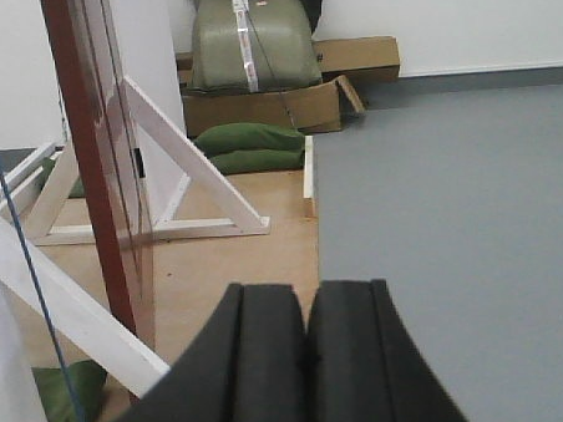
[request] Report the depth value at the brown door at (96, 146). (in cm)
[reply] That's 89 cm.
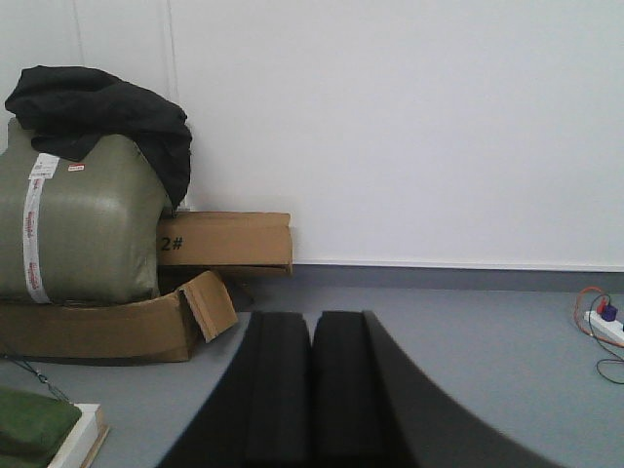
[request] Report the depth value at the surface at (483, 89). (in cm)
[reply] That's 179 cm.
